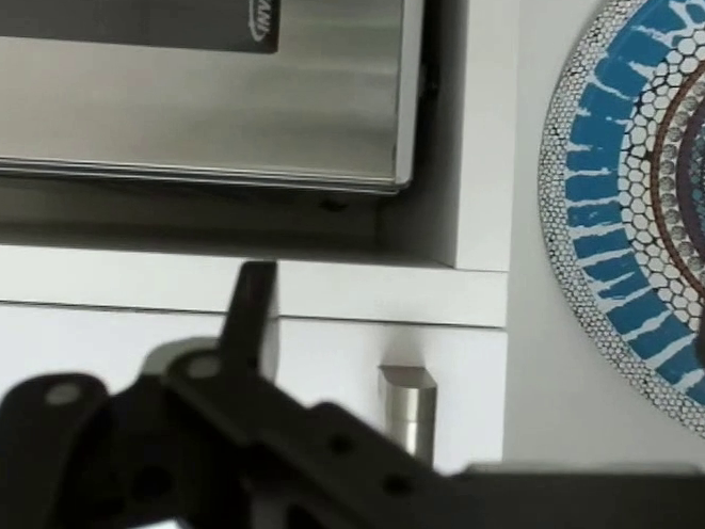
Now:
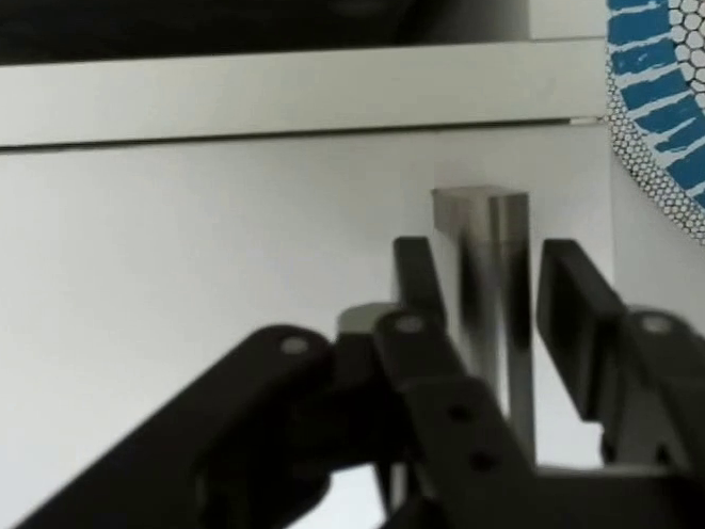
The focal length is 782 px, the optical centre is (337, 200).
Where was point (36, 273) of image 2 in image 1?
hidden
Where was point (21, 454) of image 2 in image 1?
hidden
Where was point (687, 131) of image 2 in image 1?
[626, 283]
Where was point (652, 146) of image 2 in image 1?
[595, 292]
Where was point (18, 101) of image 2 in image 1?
[96, 275]
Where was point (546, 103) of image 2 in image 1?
[462, 314]
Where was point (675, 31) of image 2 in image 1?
[622, 196]
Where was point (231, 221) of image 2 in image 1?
hidden
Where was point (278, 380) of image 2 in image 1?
on the gripper
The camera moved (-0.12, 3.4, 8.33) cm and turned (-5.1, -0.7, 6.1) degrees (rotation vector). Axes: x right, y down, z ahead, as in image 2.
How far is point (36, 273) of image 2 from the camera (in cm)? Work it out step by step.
In image 1: hidden, so can't triangulate
Depth ≈ 19.2 cm
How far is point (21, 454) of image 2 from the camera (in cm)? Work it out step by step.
In image 1: hidden, so can't triangulate
Depth ≈ 19.7 cm
